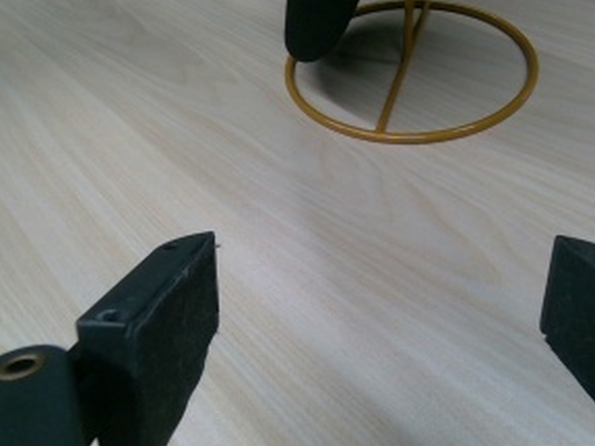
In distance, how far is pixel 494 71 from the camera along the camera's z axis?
10.28 inches

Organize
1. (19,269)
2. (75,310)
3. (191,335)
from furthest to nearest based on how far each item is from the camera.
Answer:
(19,269)
(75,310)
(191,335)

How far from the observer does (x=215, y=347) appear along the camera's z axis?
18.1cm

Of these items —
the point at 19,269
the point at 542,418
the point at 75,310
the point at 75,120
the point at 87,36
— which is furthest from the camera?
the point at 87,36

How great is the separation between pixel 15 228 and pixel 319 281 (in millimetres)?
164

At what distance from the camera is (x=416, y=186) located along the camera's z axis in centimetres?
21.6

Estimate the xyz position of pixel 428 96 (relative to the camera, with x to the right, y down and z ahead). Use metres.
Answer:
(0.077, -0.074, 0.256)

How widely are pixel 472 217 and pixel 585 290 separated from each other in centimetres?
12.2

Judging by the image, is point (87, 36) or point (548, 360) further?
point (87, 36)

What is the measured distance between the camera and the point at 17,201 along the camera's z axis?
0.842 feet

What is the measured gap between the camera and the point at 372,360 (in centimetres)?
16.7

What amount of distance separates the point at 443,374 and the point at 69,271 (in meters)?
0.17

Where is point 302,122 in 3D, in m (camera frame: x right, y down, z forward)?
(0.004, -0.058, 0.260)

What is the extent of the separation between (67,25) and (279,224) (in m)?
0.30

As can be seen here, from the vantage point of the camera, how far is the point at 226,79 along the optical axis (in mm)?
300

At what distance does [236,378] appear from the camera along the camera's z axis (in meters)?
0.17

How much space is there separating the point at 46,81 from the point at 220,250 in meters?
0.22

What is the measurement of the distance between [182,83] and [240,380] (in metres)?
0.21

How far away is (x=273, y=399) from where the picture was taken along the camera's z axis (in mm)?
164

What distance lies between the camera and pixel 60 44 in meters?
0.37

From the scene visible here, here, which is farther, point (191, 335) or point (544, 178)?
point (544, 178)

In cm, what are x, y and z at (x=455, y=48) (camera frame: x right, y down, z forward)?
(10.2, -11.3, 28.2)

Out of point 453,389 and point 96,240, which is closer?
point 453,389
